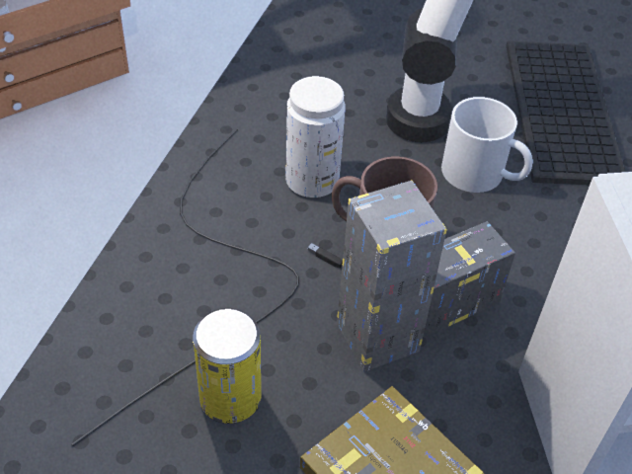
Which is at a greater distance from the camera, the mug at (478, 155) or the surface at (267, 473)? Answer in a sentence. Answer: Seen from the camera, of the mug at (478, 155) and the surface at (267, 473) the further one is the mug at (478, 155).
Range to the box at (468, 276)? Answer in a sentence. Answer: In camera coordinates, the box at (468, 276) has a depth of 992 mm.
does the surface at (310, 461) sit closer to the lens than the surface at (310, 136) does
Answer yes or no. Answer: Yes
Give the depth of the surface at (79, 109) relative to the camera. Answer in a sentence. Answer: The surface at (79, 109) sits 2662 mm from the camera.
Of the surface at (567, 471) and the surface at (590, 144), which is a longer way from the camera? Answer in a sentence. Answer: Comparing how far the surface at (567, 471) and the surface at (590, 144) are from the camera, the farther is the surface at (590, 144).
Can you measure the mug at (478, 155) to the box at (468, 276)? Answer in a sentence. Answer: distance from the mug at (478, 155) to the box at (468, 276) is roughly 221 mm
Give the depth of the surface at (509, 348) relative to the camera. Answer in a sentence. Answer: From the lens, the surface at (509, 348) is about 1037 mm away.
